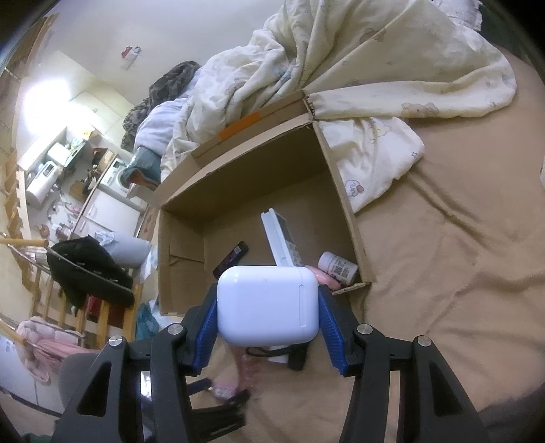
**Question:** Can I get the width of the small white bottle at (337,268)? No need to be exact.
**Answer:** 1 inch.

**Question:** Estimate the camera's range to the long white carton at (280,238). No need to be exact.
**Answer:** 10 inches.

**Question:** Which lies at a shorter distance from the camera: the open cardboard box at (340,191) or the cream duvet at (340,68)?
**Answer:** The open cardboard box.

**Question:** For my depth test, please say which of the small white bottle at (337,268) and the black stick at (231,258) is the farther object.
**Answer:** The black stick.

